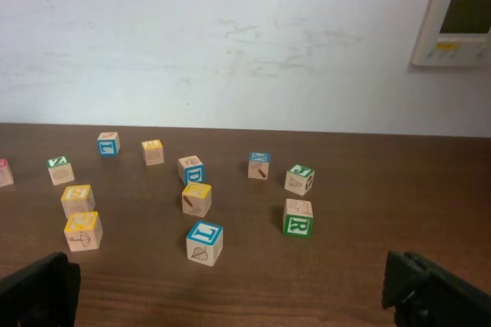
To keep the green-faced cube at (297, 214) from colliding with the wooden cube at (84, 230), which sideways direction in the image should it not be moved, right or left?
Left
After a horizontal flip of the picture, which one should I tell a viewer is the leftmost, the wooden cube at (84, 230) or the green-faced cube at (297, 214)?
The green-faced cube
